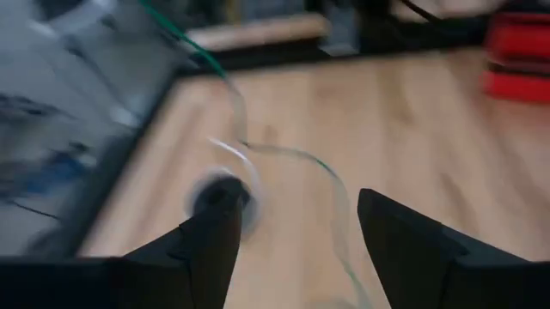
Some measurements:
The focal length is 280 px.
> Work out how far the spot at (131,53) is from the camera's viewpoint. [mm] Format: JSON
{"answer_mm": 2395}
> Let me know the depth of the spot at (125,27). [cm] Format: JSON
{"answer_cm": 278.0}
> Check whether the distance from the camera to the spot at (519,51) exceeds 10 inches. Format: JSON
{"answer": true}
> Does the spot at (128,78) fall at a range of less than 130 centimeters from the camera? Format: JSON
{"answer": false}
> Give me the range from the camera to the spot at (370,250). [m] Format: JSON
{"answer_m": 0.096}
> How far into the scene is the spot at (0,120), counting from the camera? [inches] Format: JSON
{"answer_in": 82.7}
